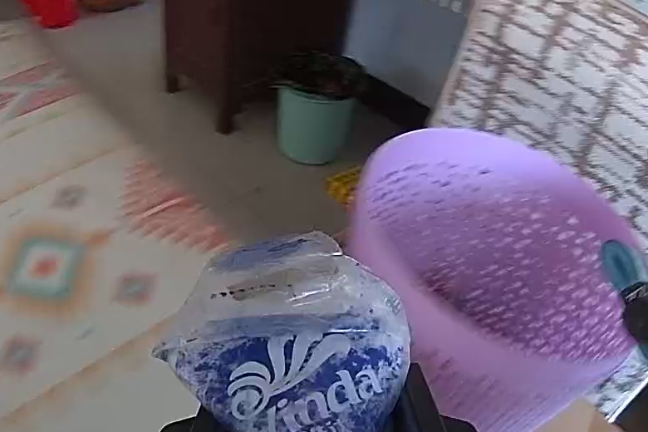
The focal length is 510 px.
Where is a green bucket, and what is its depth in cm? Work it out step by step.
Pixel: (310, 126)
Opposite edges: (277, 121), (346, 134)
Span in the image = sqrt((346 - 277)**2 + (134 - 121)**2) = 70 px
True span ~ 20.8 cm
Depth = focal length * true span / span in the image = 510 * 20.8 / 70 = 151.5 cm
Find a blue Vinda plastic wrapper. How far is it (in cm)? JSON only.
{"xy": [287, 340], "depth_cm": 9.6}
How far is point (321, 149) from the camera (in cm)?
152.8
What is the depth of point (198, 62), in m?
1.556
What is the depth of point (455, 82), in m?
0.578
